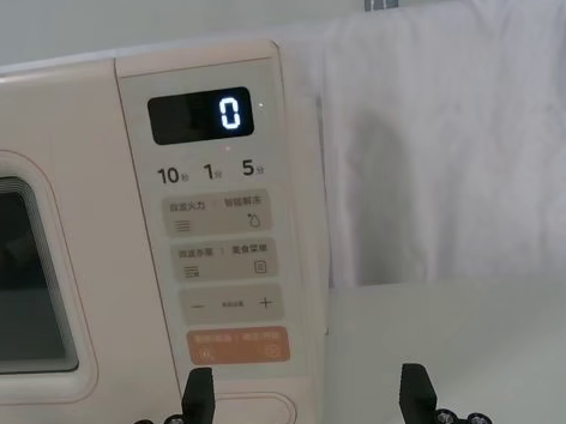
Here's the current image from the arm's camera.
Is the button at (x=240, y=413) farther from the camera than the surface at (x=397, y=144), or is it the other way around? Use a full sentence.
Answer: Depth comparison of the button at (x=240, y=413) and the surface at (x=397, y=144): the farther is the surface at (x=397, y=144).
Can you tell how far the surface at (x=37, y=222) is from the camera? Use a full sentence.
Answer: The distance from the camera to the surface at (x=37, y=222) is 265 mm.
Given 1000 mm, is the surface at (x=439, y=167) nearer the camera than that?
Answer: yes
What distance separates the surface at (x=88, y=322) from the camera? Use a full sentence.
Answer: Looking through the camera, the surface at (x=88, y=322) is about 277 mm away.
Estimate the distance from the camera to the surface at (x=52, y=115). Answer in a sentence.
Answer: The distance between the camera and the surface at (x=52, y=115) comes out to 243 mm.
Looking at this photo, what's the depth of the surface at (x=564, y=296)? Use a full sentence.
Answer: The estimated depth of the surface at (x=564, y=296) from the camera is 458 mm.
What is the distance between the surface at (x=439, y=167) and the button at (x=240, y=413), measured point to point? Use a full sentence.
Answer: The actual distance between the surface at (x=439, y=167) and the button at (x=240, y=413) is close to 404 mm.
